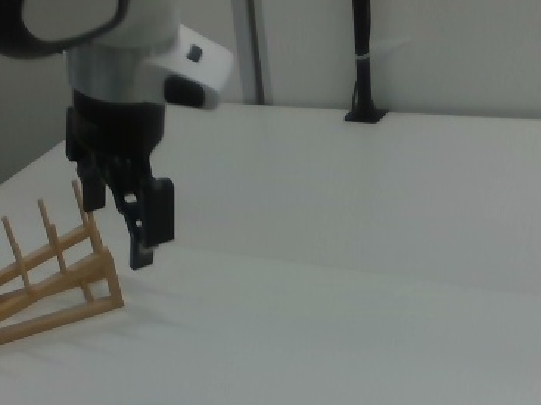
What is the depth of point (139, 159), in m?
0.73
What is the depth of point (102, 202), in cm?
85.3
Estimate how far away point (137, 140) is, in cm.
71.8
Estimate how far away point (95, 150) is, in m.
0.72
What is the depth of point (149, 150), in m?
0.73
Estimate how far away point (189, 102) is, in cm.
68.0
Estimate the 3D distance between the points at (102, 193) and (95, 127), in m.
0.14
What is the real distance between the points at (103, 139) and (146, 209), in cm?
6.5
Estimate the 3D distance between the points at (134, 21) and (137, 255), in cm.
21.8
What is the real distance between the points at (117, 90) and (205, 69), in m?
0.07
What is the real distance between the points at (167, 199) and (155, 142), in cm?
4.9
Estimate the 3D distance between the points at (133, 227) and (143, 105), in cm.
10.9
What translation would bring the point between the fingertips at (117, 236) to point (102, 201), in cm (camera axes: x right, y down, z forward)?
-1.7, -3.5, 2.3
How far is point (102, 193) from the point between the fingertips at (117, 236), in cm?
4.8
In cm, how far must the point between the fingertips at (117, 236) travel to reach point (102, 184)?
5.2
